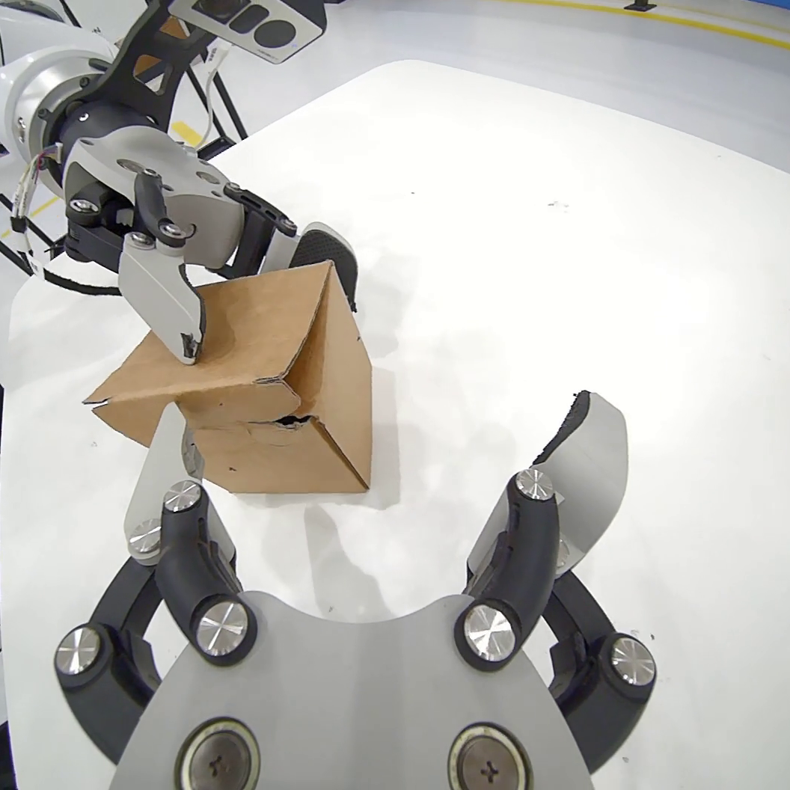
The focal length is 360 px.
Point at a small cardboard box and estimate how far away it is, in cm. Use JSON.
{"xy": [274, 399], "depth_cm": 11.6}
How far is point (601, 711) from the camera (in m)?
0.055
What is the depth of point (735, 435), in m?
0.153
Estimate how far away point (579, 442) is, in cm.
7.7
